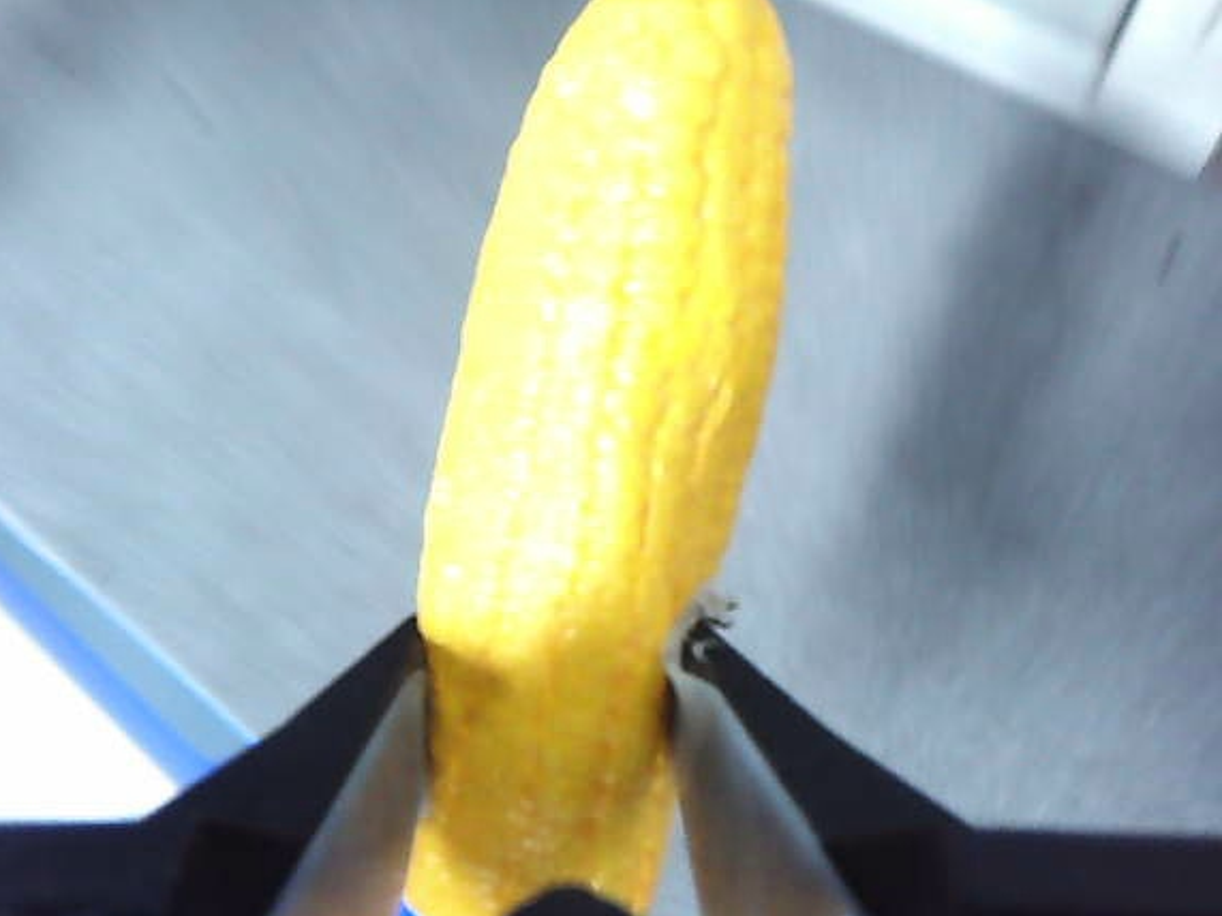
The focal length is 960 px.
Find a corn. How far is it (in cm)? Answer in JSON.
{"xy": [600, 416], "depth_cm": 10.4}
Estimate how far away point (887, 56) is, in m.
0.279
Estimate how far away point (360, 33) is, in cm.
33.2
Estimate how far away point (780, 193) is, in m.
0.111
